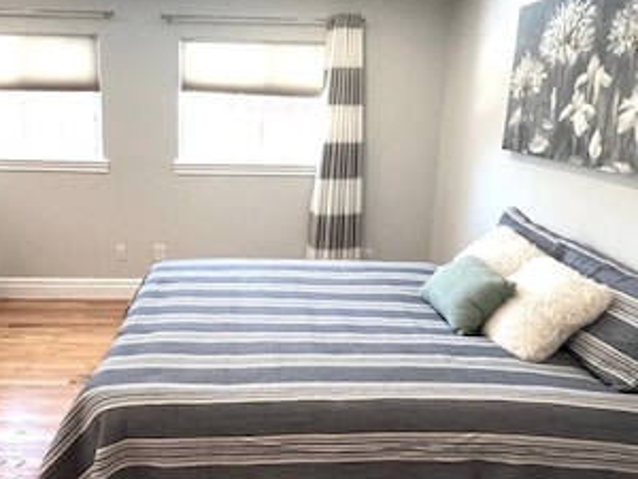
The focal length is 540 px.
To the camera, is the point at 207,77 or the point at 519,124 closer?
the point at 519,124

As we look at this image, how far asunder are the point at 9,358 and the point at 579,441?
290 centimetres

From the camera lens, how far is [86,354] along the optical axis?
10.4 ft

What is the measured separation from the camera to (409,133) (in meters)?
4.11

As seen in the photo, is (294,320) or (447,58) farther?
(447,58)

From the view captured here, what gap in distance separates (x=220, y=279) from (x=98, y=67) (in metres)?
2.12

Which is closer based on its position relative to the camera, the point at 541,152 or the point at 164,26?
the point at 541,152

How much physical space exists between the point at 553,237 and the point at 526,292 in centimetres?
47

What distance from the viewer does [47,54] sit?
363cm

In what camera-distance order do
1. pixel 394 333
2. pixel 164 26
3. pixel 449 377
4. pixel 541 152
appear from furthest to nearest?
pixel 164 26 → pixel 541 152 → pixel 394 333 → pixel 449 377

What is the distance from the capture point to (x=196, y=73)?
12.6 ft

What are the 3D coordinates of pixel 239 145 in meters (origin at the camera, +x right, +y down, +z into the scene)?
(-0.64, -0.73, 4.07)

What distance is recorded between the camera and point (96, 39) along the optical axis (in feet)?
11.9

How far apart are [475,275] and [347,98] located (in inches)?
77.4

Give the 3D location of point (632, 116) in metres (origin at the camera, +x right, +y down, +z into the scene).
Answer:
(1.13, -0.46, 2.09)

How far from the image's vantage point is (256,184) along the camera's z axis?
4.07m

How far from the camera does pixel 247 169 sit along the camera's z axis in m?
4.01

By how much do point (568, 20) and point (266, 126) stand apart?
2192 millimetres

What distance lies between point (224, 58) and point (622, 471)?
3303mm

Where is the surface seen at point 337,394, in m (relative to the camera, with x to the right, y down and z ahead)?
(0.04, 0.47, 1.72)

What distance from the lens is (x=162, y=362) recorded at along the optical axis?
5.80 feet

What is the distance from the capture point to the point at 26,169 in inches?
148

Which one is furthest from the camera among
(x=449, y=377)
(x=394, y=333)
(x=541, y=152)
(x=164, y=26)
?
(x=164, y=26)
